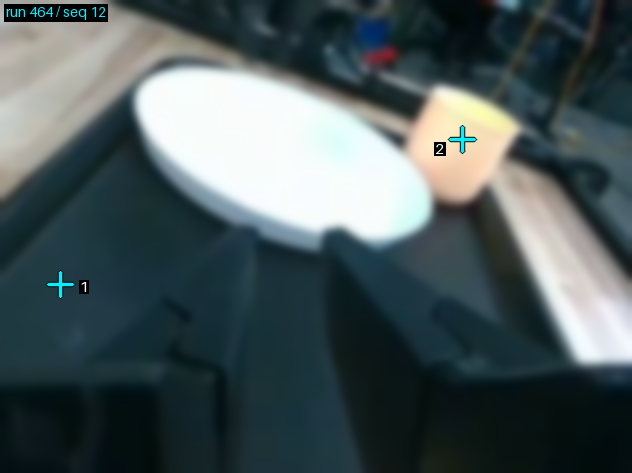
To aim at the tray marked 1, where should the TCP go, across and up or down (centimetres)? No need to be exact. left: 11 cm / down: 10 cm
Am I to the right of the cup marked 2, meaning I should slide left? no
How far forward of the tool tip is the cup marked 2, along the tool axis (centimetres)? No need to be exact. 38 cm
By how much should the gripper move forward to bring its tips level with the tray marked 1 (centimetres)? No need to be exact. 15 cm
